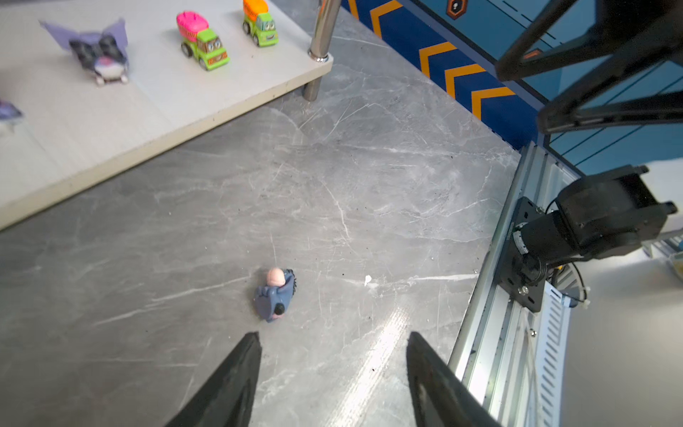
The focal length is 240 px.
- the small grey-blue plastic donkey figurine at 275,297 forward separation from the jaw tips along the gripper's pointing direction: 9.9cm
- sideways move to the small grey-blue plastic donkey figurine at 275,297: left 5.0cm
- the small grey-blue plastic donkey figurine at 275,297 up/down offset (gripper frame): down 7.6cm
